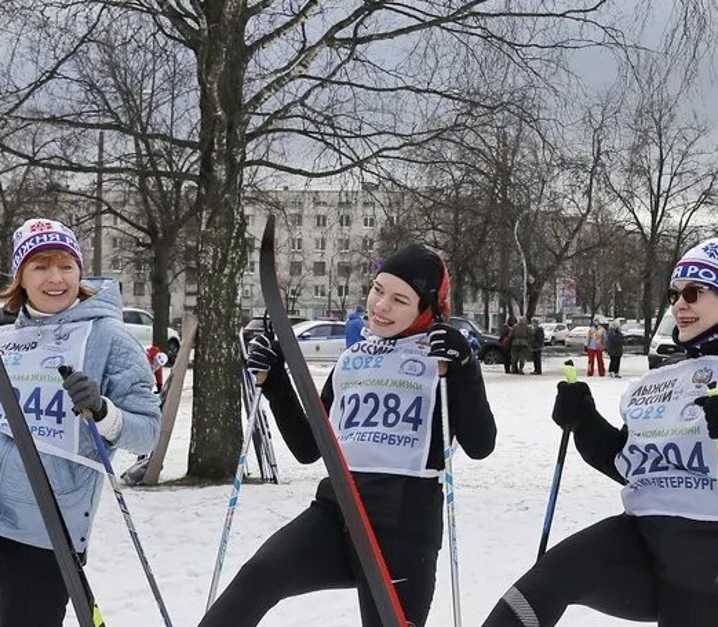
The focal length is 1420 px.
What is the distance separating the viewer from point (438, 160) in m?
13.7

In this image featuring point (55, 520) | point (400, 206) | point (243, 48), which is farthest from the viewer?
point (400, 206)

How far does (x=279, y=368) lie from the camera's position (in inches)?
172

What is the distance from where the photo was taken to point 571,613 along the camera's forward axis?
8449 mm

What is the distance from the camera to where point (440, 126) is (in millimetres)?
13605

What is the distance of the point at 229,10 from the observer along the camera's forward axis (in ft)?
42.2

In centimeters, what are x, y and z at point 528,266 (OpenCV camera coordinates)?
(527, -144, 4398)

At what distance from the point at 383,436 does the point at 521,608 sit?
2.32 ft

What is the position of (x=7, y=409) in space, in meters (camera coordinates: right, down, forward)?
(-0.99, 0.28, 4.06)

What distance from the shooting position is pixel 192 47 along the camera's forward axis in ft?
43.8

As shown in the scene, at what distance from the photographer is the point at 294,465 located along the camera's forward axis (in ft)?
55.2

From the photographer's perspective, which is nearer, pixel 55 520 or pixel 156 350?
pixel 55 520

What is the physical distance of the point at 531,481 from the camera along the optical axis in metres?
15.2

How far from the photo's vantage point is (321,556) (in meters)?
4.27

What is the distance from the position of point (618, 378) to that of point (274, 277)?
37627 mm

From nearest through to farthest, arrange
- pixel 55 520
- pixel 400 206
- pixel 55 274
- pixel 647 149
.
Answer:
pixel 55 520 < pixel 55 274 < pixel 400 206 < pixel 647 149

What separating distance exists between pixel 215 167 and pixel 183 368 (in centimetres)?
187

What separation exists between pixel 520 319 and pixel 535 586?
43.6 metres

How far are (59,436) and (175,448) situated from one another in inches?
582

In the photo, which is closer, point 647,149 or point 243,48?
point 243,48

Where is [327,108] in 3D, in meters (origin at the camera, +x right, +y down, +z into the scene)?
(-0.29, -1.93, 13.66)

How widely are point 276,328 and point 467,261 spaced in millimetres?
32546

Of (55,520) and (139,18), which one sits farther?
(139,18)
